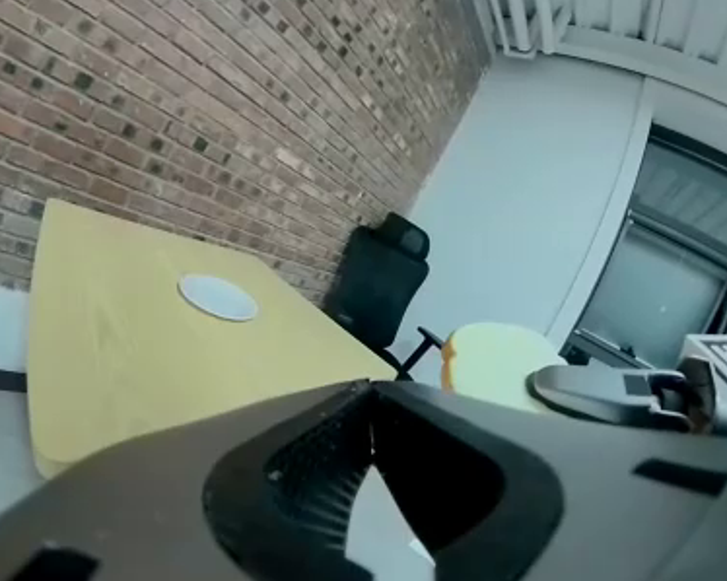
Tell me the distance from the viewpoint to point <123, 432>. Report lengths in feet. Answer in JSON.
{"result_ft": 0.7}
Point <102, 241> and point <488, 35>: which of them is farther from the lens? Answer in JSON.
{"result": "point <488, 35>"}
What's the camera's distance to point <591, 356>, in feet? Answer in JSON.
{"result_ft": 5.2}
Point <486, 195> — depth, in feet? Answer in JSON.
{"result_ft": 5.4}
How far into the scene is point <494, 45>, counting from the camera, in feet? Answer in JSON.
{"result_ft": 5.2}
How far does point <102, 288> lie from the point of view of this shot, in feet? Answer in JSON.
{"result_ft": 1.2}
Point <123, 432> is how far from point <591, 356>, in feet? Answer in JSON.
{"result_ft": 7.1}
